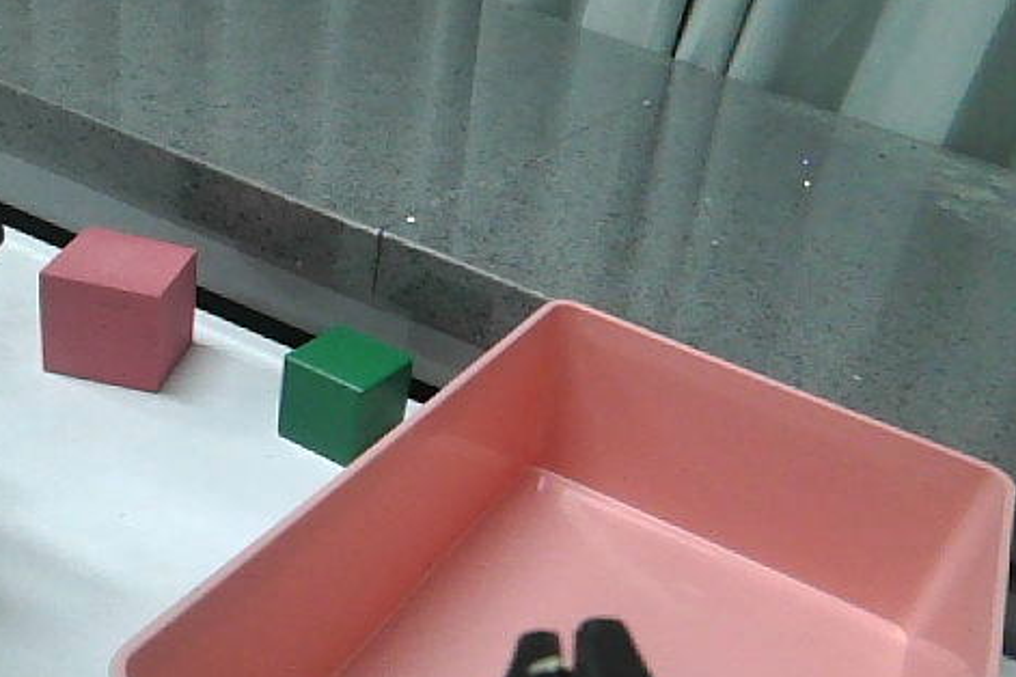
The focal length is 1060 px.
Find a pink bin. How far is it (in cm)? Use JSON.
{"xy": [572, 315], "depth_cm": 53.4}
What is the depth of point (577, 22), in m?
1.17
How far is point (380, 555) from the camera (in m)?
0.43
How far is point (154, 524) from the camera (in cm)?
49.0
